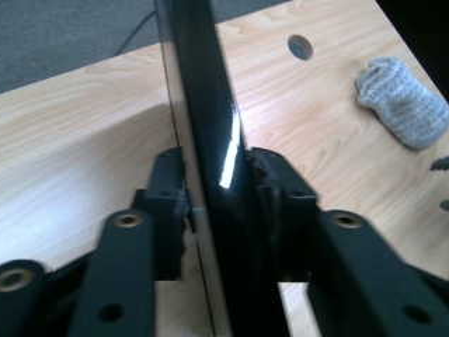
What would a ruler say the grey cloth seen at column 414, row 114 is, lengthwise?
0.154 m
